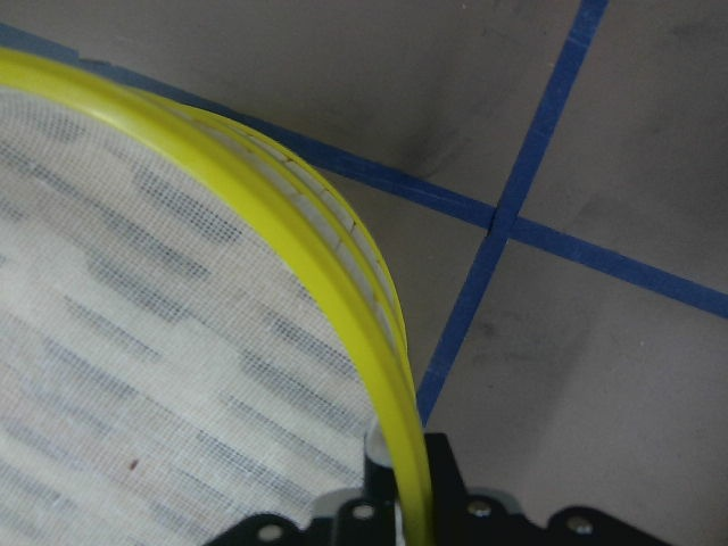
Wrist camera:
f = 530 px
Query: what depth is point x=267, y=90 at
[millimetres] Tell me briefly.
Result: The range from the camera to point x=267, y=90 is 216 mm.
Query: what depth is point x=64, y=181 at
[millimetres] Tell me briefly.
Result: The range from the camera to point x=64, y=181 is 134 mm.
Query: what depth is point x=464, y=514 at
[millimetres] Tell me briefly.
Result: The range from the camera to point x=464, y=514 is 111 mm.
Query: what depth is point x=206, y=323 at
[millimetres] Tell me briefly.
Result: The range from the camera to point x=206, y=323 is 144 mm.
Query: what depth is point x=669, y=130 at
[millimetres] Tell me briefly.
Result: The range from the camera to point x=669, y=130 is 216 mm.
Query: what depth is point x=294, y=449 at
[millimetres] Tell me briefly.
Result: The range from the camera to point x=294, y=449 is 150 mm.
